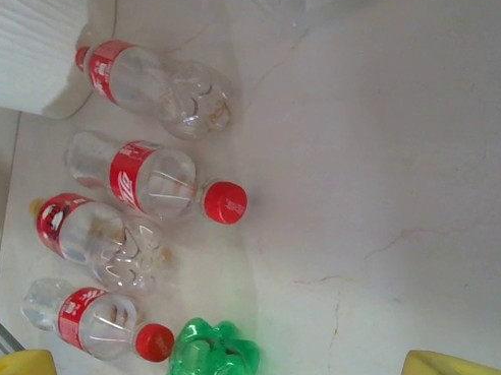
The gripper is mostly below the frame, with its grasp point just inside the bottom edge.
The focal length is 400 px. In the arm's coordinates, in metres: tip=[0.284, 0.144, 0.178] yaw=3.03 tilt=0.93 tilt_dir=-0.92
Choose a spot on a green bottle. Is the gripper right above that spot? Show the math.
Green bottle: pixel (215, 365)
Where the gripper would land: (437, 325)
Gap right in the picture ≈ -0.128 m
Gap up in the picture ≈ -0.031 m
Picture right, in the arm's axes = (cos(yaw), sin(yaw)) = (cos(3.03), sin(3.03)) = (-0.994, 0.111)
Picture up, in the arm's axes = (-sin(yaw), cos(yaw)) = (-0.111, -0.994)
Move = gap right × picture right + gap up × picture up = -0.128 × (-0.994, 0.111) + (-0.031) × (-0.111, -0.994) = (0.131, 0.017) m
Goal = tip + move = (0.284, 0.144) + (0.131, 0.017) = (0.415, 0.161) m
Length of the move = √(0.131² + 0.017²) = 0.132 m
Lined up (within 0.02 m)? 0.132 ≥ 0.02, so no
